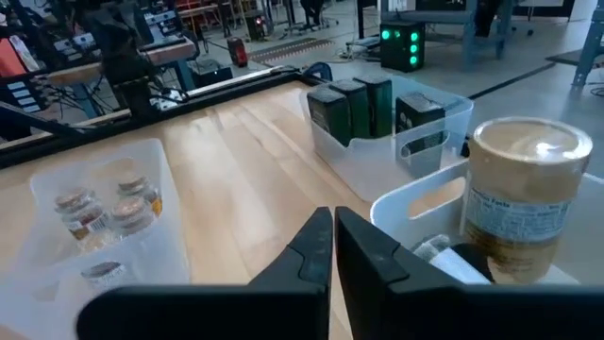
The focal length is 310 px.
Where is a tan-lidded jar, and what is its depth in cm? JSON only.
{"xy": [529, 151], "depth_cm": 17.5}
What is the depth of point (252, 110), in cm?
64.1
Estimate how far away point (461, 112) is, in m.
0.299
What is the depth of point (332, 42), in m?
4.649
